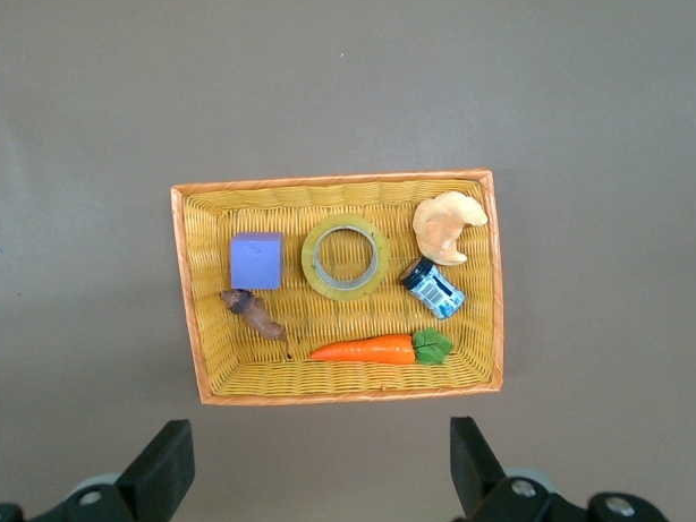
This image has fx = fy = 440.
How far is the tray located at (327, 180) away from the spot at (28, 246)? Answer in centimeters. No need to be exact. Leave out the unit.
43

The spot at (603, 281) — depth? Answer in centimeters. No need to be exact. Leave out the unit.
61

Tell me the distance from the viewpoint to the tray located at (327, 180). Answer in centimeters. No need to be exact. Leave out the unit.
53

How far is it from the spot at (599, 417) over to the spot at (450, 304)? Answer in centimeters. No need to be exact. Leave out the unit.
30

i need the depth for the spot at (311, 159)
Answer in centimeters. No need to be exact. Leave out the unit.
59

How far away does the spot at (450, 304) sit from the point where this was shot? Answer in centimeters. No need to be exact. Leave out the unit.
57

